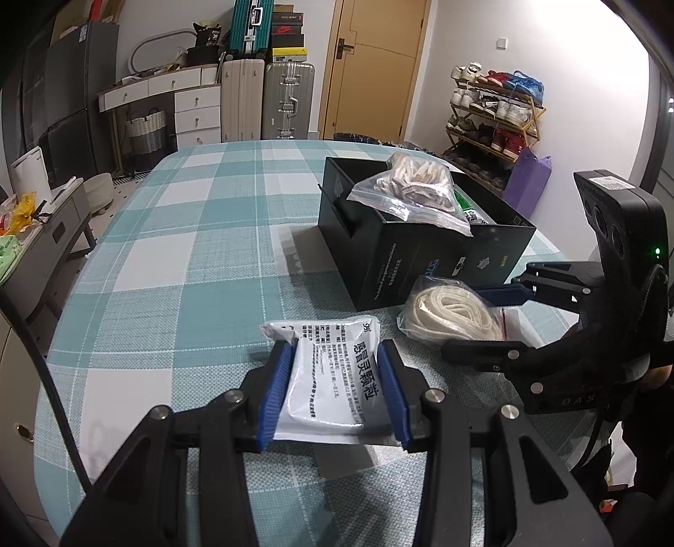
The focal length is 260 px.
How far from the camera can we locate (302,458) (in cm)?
10.6

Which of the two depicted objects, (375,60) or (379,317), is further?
(375,60)

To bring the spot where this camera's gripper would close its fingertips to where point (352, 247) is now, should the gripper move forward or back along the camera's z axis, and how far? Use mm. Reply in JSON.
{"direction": "forward", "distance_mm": 48}

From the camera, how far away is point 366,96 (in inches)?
78.92

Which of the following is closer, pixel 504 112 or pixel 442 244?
pixel 442 244

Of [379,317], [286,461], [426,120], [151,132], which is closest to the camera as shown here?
[286,461]

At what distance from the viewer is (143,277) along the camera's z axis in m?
0.175

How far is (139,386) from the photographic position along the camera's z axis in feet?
0.369

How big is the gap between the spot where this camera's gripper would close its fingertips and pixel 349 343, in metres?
0.008

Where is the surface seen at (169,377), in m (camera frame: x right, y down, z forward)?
(-0.099, 0.058, 0.123)

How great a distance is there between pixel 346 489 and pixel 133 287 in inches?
8.22

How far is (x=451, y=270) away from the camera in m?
0.185

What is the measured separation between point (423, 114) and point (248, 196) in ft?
8.464

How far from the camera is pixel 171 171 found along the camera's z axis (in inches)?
13.60

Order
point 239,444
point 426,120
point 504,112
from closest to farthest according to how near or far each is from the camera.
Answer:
1. point 239,444
2. point 504,112
3. point 426,120

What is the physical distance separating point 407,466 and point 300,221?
0.236 metres

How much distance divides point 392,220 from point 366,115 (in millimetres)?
2561

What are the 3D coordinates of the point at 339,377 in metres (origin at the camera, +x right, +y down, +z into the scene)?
(0.002, 0.046, 0.115)

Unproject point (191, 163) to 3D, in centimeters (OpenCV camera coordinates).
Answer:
(-26.0, -21.0, 37.8)

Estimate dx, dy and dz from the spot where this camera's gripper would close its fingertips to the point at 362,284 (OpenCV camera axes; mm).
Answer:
(18, -32, 39)

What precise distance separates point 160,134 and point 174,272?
194.9 centimetres

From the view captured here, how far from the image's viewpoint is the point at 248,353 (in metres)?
0.147

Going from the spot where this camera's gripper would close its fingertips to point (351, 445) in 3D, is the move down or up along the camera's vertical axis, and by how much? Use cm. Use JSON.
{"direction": "down", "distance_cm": 5.1}

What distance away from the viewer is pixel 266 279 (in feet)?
0.641

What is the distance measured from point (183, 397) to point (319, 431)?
8.3cm

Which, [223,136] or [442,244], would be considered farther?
[223,136]

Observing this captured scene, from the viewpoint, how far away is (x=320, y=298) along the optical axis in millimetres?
190
